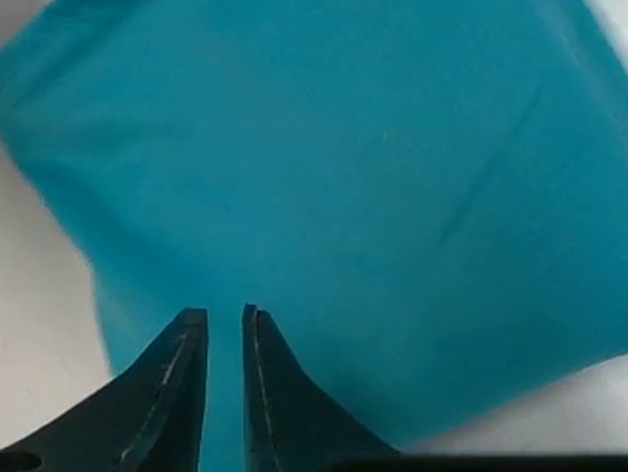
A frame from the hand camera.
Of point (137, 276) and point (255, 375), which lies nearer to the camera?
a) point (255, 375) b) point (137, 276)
a
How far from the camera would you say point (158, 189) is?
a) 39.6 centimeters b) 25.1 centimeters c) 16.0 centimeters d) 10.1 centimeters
b
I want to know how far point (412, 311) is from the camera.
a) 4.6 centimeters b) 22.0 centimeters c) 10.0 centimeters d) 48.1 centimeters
b
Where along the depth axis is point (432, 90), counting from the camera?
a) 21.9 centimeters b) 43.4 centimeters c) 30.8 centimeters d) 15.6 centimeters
a
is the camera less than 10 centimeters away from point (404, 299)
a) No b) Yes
a
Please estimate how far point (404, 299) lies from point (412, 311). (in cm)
0.4 centimeters
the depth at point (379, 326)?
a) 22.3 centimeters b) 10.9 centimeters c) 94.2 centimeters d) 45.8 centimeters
a
